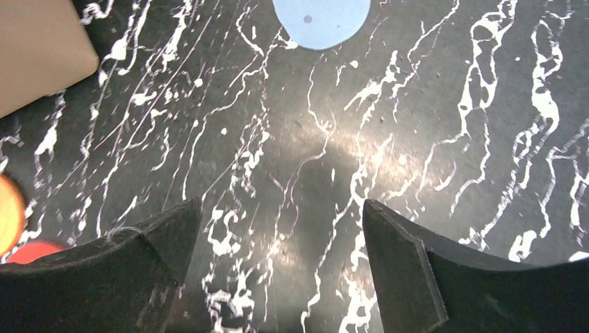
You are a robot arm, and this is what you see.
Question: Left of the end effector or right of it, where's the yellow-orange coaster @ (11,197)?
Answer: Left.

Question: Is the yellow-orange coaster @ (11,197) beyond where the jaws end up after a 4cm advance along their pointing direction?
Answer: Yes.

